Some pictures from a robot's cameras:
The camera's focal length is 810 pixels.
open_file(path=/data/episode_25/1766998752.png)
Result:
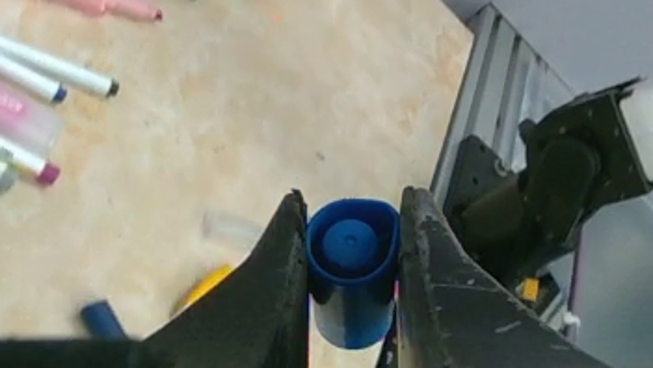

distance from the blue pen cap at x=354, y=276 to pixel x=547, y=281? 50.6 cm
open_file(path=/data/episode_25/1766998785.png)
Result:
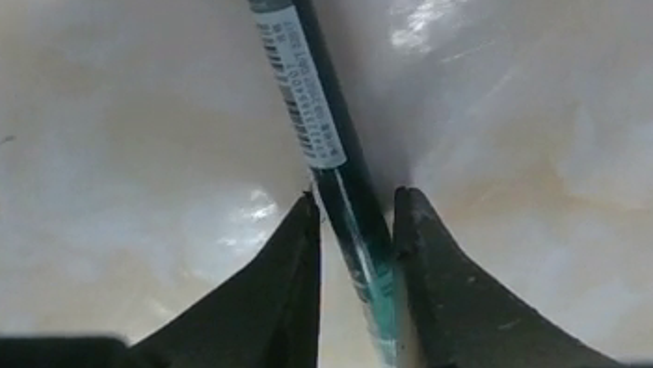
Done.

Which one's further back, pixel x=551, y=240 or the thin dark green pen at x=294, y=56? Pixel x=551, y=240
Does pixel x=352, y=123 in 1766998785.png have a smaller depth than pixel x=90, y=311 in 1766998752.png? Yep
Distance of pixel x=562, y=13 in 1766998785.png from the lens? 13.4 cm
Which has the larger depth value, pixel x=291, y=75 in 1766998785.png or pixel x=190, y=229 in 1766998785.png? Pixel x=190, y=229 in 1766998785.png
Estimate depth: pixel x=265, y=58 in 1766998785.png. 13.5 cm
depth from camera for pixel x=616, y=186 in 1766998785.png 15.8 cm
